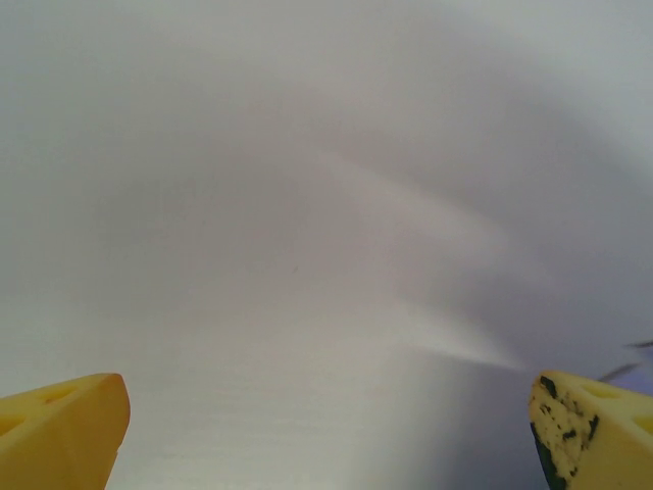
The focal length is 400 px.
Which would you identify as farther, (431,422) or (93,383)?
(431,422)

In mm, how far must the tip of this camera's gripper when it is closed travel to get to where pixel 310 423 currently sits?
82

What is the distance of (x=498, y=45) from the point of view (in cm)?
23.4

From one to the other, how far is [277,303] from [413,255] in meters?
0.072

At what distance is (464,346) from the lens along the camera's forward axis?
20.1 cm

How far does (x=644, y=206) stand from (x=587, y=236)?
67mm

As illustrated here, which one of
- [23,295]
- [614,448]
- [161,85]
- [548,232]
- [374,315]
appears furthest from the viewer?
[548,232]

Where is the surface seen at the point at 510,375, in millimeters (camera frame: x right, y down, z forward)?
(99, 69, 210)

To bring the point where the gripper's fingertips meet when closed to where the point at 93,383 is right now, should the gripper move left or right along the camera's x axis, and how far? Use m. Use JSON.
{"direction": "left", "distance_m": 0.051}

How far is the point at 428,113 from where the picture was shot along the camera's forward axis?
0.680 feet

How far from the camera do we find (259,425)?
0.514ft

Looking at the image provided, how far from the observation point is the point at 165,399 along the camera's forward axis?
144 mm

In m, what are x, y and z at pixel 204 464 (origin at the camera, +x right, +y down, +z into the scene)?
(-0.044, 0.081, 0.147)

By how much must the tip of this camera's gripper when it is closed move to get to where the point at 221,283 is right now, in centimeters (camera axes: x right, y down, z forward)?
(-4.2, -2.0, 6.4)

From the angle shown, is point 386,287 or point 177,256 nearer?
point 177,256

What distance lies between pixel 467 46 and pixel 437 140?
0.064 m

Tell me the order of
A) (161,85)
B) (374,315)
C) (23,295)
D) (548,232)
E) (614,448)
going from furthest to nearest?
(548,232) → (374,315) → (161,85) → (23,295) → (614,448)

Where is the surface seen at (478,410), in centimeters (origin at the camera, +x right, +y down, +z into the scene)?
(7.8, 8.3, 20.0)

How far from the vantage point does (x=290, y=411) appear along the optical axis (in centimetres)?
16.2

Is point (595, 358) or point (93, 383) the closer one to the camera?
point (93, 383)

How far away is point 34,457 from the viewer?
0.224ft

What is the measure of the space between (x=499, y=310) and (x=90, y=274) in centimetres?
19.2

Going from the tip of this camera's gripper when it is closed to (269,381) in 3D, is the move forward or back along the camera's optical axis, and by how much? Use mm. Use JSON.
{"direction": "forward", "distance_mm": 67}

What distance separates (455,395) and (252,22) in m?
0.197

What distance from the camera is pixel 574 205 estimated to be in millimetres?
246

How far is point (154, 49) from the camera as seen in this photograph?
157 millimetres

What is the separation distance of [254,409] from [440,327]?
96 millimetres
